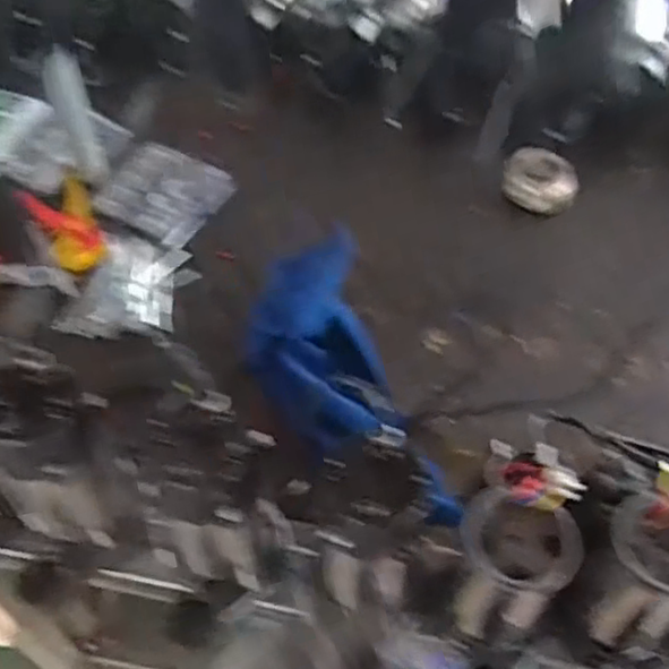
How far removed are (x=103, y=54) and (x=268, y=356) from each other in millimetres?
784

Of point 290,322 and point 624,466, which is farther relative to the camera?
point 290,322

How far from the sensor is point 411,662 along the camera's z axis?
29.41 inches

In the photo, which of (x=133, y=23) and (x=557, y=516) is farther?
(x=133, y=23)

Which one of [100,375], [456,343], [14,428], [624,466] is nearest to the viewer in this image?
[14,428]

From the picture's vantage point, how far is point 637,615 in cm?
71.0

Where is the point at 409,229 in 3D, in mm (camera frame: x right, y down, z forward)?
(108, -150, 1122)

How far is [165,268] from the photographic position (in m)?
1.073

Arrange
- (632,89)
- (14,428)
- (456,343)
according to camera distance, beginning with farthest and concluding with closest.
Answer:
1. (632,89)
2. (456,343)
3. (14,428)

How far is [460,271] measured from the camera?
3.675ft

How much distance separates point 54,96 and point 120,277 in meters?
0.274

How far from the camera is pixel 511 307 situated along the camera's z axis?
111.5cm

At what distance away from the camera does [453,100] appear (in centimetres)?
74.4

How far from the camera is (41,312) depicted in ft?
3.316

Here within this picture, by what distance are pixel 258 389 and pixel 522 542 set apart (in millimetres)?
392

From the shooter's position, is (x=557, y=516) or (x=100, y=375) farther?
(x=100, y=375)

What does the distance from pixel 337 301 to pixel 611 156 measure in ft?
1.963

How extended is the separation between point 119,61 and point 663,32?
3.079 ft

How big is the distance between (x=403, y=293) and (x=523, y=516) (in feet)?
1.680

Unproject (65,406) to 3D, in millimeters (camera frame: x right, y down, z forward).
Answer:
(-231, 63, 667)

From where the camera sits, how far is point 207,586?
2.463 feet

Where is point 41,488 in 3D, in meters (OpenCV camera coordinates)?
(-0.272, 0.143, 0.718)

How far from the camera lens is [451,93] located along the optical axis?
74.0cm
